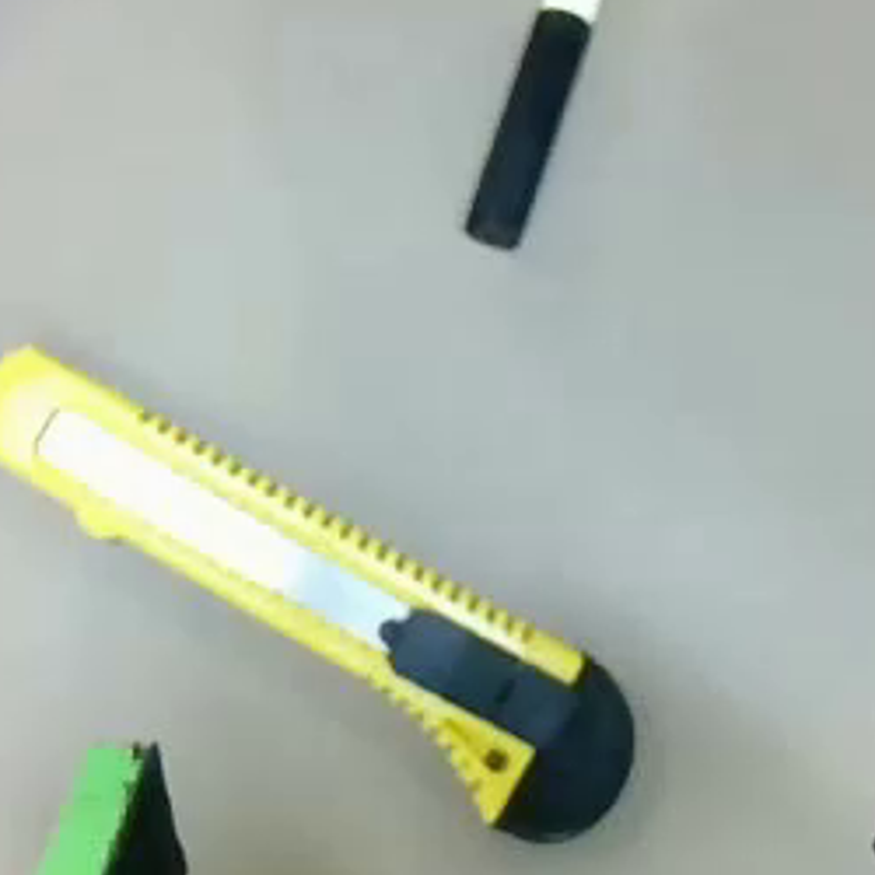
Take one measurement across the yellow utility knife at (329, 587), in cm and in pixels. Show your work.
Real size: about 14.5 cm
Opposite edges: (13, 357), (615, 796)
Size in pixels = sqrt((615 - 13)^2 + (796 - 357)^2) = 745 px
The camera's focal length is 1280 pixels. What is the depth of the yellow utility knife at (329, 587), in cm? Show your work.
Distance = focal length * real size / size in pixels = 1280 * 14.5 / 745 = 24.9 cm
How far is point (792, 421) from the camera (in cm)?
25.9
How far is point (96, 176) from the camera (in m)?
0.248
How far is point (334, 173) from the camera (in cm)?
25.3
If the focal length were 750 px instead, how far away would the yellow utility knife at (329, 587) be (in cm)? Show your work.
Distance = focal length * real size / size in pixels = 750 * 14.5 / 745 = 14.6 cm
